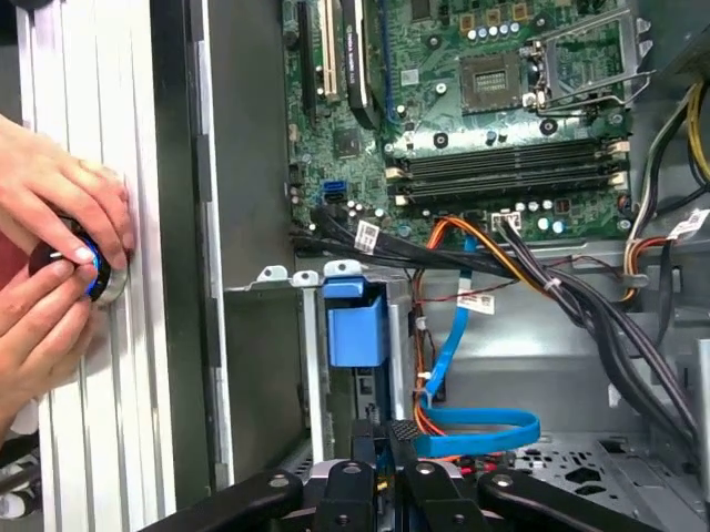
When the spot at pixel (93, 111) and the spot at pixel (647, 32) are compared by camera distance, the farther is the spot at pixel (93, 111).
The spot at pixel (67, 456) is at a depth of 0.431 metres.
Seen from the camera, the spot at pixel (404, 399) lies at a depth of 0.206 metres.
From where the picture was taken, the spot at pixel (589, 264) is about 0.306 metres away.
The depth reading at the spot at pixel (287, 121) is 0.355 metres.
